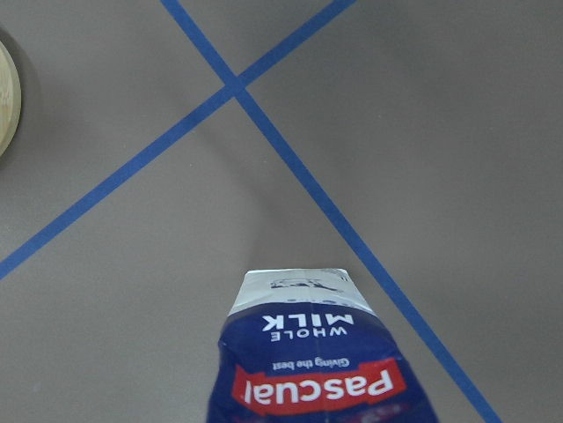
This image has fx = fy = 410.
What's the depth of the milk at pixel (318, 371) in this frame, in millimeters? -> Somewhere near 144 mm.
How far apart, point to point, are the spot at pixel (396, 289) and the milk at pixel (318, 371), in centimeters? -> They're about 17.5 cm apart.
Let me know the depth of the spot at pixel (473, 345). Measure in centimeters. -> 30.5 cm, roughly.
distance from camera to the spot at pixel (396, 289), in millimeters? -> Roughly 303 mm from the viewpoint.
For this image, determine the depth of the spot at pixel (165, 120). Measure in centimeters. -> The spot at pixel (165, 120) sits about 29.9 cm away.
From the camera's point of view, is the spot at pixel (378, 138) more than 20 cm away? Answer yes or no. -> Yes
